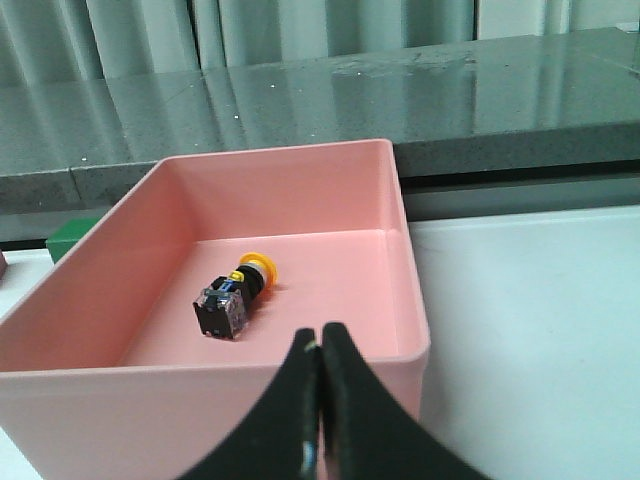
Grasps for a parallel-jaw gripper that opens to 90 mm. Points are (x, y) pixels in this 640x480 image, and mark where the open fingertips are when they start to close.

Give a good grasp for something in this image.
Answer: [[193, 325], [241, 334]]

